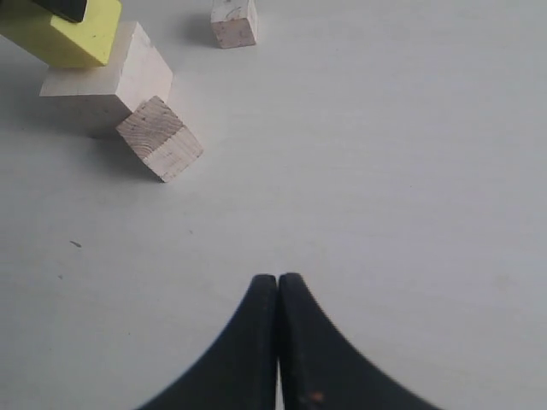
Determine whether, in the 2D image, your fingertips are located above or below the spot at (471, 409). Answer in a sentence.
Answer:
In the 2D image, the fingertips are above the spot at (471, 409).
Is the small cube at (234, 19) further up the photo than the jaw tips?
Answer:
Yes.
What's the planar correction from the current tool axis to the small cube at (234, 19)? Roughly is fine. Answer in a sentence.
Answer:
Jog 3 centimeters left and 9 centimeters up.
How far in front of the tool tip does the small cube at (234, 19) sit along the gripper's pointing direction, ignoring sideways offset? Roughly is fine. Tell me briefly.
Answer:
35 centimeters forward.
